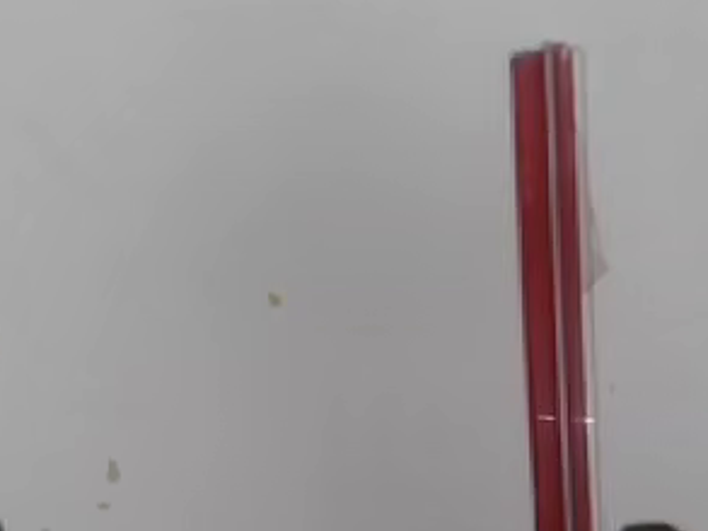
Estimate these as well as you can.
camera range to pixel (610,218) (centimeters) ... 21.3
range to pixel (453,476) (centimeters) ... 22.2
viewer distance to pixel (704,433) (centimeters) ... 22.1
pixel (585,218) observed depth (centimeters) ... 21.3
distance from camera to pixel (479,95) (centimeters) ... 20.8
